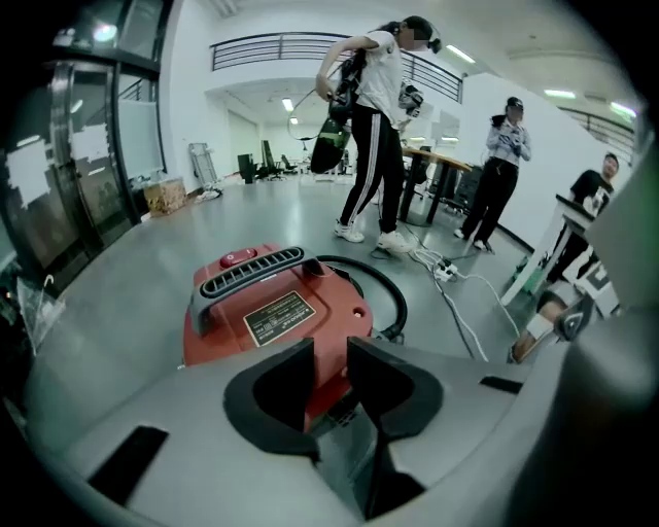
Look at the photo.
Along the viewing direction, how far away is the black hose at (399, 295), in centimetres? Maybe 76.1 cm.
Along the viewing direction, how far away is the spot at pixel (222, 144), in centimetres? Maybe 307.8 cm.
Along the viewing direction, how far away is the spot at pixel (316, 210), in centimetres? Maybe 183.3 cm.
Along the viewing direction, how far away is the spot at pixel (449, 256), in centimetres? Maybe 119.2 cm.
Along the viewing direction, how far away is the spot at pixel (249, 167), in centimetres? Maybe 407.5 cm.
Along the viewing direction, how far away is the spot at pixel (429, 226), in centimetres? Maybe 170.6 cm.
